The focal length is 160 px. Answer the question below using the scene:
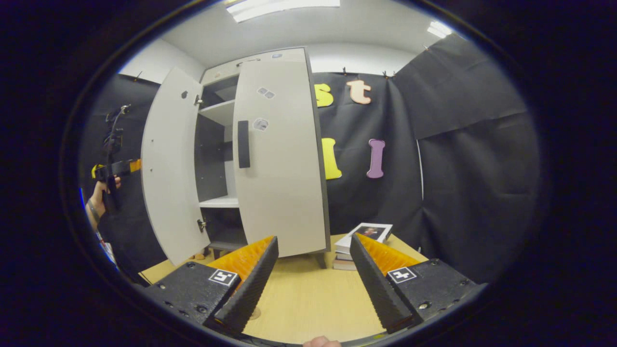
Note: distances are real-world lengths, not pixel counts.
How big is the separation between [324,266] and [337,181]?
583mm

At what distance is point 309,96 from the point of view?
0.449m

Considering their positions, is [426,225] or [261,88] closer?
[261,88]

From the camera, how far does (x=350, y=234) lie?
26.41 inches

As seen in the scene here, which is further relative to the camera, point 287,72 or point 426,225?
point 426,225

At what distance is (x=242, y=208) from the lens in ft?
1.421

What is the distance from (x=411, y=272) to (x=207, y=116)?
822 mm

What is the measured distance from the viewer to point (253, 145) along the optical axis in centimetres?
43.2

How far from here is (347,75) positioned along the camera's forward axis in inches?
39.06

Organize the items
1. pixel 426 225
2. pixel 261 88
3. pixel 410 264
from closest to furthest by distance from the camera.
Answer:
1. pixel 410 264
2. pixel 261 88
3. pixel 426 225

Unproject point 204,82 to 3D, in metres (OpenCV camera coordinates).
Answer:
(-0.479, -0.490, 0.445)

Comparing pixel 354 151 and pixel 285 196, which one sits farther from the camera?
pixel 354 151

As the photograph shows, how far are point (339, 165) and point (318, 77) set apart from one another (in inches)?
33.03

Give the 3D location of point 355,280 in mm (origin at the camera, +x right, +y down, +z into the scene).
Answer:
(168, 426, 427)

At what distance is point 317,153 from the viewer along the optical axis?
0.462m

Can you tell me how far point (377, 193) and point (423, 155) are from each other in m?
0.471

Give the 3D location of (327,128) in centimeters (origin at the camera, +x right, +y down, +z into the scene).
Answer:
(11.6, -36.1, 96.5)

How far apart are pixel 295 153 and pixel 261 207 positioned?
21.4 centimetres

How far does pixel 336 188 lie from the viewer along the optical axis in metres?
0.962

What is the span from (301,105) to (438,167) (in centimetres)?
93.6

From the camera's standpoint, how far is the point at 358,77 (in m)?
0.967

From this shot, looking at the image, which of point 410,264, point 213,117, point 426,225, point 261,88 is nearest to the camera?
point 410,264

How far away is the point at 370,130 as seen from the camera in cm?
94.0
